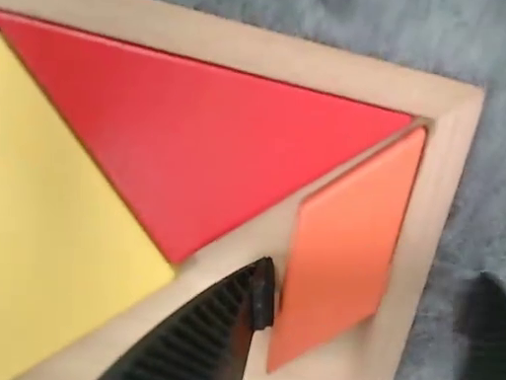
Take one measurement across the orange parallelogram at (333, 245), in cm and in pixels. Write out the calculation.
True span: about 2.6 cm
Endpoints: (292, 234), (391, 261)
Apparent span = sqrt((391 - 292)^2 + (261 - 234)^2) = 103 px
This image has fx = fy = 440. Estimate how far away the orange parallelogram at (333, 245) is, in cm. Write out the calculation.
Distance from the camera = focal length * true span / apparent span = 440 * 2.6 / 103 = 11.1 cm
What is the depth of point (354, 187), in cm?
10.8
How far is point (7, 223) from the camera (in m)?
0.106
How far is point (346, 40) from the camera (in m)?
0.107
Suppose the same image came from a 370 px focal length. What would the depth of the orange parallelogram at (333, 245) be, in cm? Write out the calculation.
Distance from the camera = focal length * true span / apparent span = 370 * 2.6 / 103 = 9.3 cm
